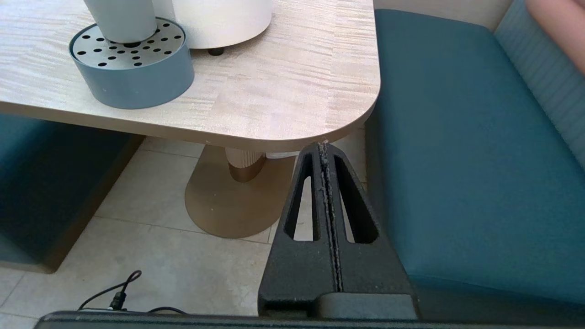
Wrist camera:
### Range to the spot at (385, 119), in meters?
0.85 meters

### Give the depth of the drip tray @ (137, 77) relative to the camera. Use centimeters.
31 centimeters

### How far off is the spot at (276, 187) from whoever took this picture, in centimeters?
118 centimeters

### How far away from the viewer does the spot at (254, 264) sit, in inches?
39 inches

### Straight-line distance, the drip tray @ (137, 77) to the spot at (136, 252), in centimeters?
86 centimeters

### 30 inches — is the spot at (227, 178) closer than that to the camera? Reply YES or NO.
NO

